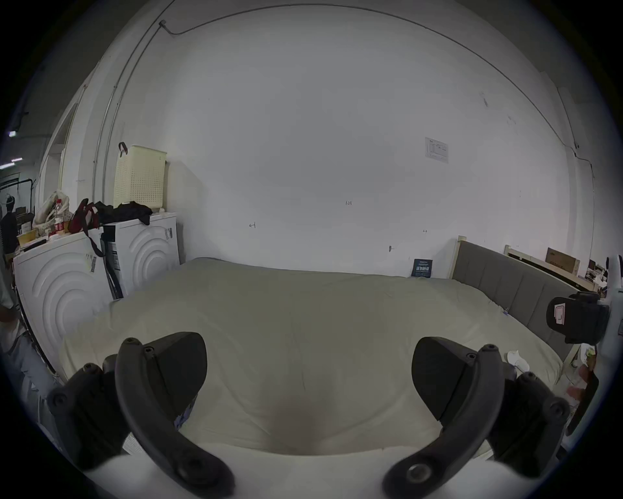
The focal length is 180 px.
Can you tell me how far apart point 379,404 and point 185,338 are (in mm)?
481

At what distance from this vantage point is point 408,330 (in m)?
0.619

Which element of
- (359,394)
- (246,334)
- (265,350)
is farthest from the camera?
(246,334)

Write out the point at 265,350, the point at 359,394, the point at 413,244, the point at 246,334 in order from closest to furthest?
1. the point at 359,394
2. the point at 265,350
3. the point at 246,334
4. the point at 413,244

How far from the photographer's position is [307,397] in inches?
13.84

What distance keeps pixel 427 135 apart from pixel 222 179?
157.7 cm

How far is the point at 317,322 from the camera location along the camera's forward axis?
66.4 cm

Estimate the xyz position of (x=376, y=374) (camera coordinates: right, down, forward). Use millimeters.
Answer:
(184, 352, 423)

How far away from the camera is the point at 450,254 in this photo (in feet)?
4.078

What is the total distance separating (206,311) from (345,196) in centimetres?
103.6

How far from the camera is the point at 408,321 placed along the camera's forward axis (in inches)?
26.67

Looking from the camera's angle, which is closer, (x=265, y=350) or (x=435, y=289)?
(x=265, y=350)

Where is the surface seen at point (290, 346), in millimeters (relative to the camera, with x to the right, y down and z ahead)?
(-67, 301, 522)

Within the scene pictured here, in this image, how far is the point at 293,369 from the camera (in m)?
0.435

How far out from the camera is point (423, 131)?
3.393ft

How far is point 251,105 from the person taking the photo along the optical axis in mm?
1036

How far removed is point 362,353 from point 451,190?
136.9 centimetres

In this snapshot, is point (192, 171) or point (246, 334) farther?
point (192, 171)

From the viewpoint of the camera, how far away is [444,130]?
1012 mm

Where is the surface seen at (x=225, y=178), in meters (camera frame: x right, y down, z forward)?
(-0.628, -0.521, 1.172)

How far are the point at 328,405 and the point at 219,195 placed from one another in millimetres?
1366

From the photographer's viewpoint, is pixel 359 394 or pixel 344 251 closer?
pixel 359 394

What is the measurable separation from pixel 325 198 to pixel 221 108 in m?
1.111
